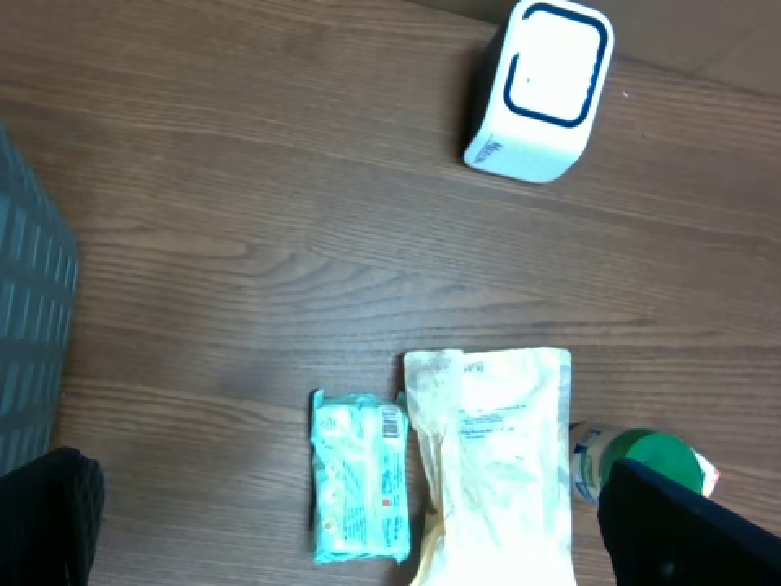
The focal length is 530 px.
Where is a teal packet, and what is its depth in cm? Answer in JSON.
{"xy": [362, 424], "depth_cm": 40.3}
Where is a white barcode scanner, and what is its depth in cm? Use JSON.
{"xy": [549, 51], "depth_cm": 41.3}
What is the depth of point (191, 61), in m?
0.445
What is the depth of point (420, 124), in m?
0.473
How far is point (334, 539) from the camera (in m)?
0.377
